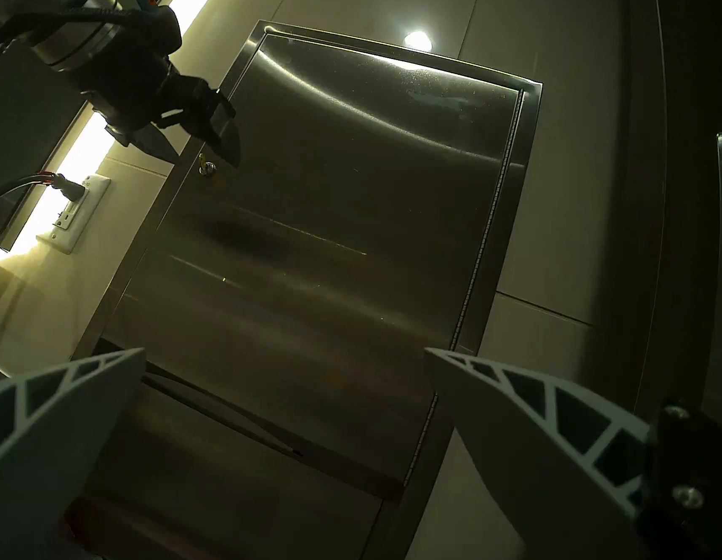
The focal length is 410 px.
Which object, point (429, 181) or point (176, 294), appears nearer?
point (176, 294)

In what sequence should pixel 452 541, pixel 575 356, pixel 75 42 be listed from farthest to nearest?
pixel 575 356, pixel 452 541, pixel 75 42

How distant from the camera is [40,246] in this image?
49.1cm

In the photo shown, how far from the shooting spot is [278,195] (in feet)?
1.659

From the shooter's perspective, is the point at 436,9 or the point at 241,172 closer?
the point at 241,172

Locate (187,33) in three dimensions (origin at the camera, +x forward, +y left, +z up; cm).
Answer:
(59.3, 27.8, 40.9)

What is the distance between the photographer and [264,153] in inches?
20.52

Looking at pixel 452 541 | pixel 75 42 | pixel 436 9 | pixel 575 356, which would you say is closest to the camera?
pixel 75 42

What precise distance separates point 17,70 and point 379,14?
0.597 meters

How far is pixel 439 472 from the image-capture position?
43.3 centimetres

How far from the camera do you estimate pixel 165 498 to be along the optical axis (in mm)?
435

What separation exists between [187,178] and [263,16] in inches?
12.40

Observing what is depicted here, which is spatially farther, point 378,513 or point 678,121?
point 678,121

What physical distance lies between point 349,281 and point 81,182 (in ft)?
1.349

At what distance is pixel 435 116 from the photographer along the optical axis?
0.538 metres

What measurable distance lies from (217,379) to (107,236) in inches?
9.87

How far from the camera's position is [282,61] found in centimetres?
56.4

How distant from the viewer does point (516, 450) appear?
82 mm

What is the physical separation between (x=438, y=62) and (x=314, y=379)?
460 mm

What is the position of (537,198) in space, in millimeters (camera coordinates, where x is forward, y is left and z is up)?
(513, -218, 97)

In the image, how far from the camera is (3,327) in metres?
0.460

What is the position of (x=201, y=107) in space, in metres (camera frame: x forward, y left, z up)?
(0.312, 0.129, 0.143)

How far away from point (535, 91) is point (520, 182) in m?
0.149
